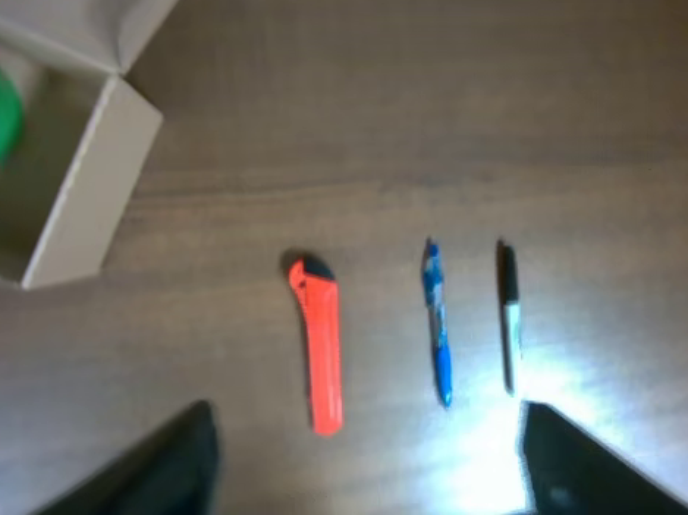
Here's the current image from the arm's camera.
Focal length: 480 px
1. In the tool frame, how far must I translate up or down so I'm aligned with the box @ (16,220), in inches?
Down 2.3 in.
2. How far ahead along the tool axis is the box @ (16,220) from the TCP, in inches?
10.3 in.
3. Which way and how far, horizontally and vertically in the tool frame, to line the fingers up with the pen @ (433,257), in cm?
Right 5.0 cm, down 10.5 cm.
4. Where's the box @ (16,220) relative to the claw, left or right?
Left.
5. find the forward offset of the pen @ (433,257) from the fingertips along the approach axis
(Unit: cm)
29.7 cm.
